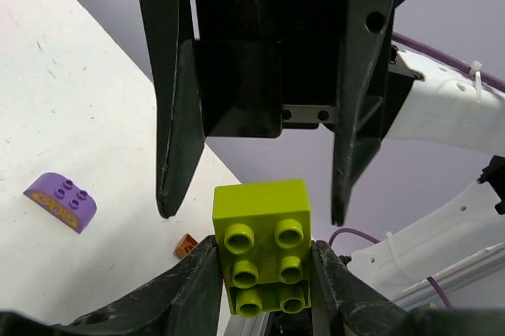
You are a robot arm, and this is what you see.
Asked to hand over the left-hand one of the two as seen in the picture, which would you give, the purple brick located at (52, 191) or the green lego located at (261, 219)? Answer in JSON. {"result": "the purple brick"}
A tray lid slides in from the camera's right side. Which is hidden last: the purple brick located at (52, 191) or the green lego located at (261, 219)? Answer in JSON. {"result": "the purple brick"}
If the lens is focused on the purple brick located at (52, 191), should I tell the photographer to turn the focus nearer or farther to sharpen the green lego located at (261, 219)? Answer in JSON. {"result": "nearer"}
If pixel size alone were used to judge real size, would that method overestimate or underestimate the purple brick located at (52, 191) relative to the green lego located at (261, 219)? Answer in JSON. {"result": "underestimate"}
